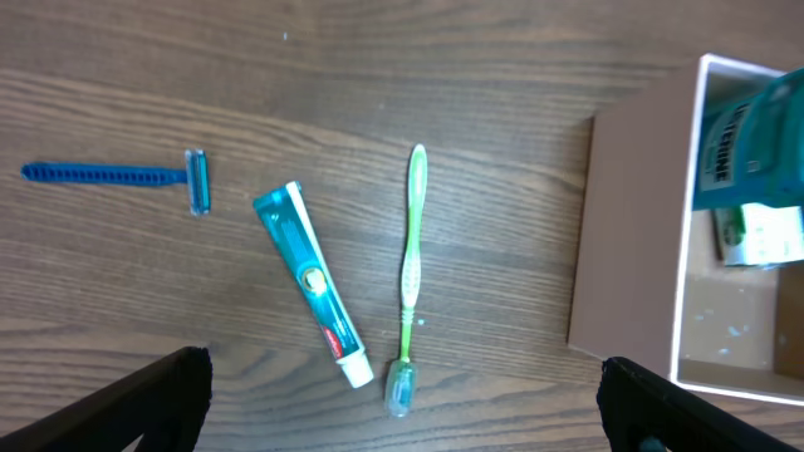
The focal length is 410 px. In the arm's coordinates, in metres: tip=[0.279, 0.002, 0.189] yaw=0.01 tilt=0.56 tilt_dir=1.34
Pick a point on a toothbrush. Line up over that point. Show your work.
Toothbrush: pixel (400, 387)
Spot straight below the gripper: (359, 298)
Offset right in the image ≈ 0.028 m
Offset up in the image ≈ -0.058 m
Image right, in the arm's axes = (cos(yaw), sin(yaw)) = (cos(0.01), sin(0.01)) = (1.000, 0.010)
Image up, in the arm's axes = (-sin(yaw), cos(yaw)) = (-0.010, 1.000)
Move = offset right × image right + offset up × image up = 0.028 × (1.000, 0.010) + (-0.058) × (-0.010, 1.000) = (0.029, -0.058) m
Target = tip + move = (0.279, 0.002) + (0.029, -0.058) = (0.308, -0.056) m
Length of the move = √(0.029² + (-0.058)²) = 0.065 m
Lined up before moving (within 0.02 m)? 0.065 ≥ 0.02, so no
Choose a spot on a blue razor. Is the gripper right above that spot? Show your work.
Blue razor: pixel (40, 171)
Spot straight below the gripper: (359, 298)
Offset right in the image ≈ -0.210 m
Offset up in the image ≈ 0.082 m
Image right, in the arm's axes = (cos(yaw), sin(yaw)) = (cos(0.01), sin(0.01)) = (1.000, 0.010)
Image up, in the arm's axes = (-sin(yaw), cos(yaw)) = (-0.010, 1.000)
Move = offset right × image right + offset up × image up = -0.210 × (1.000, 0.010) + 0.082 × (-0.010, 1.000) = (-0.211, 0.080) m
Target = tip + move = (0.279, 0.002) + (-0.211, 0.080) = (0.068, 0.082) m
Length of the move = √((-0.211)² + 0.080²) = 0.226 m
Lined up (within 0.02 m)? 0.226 ≥ 0.02, so no
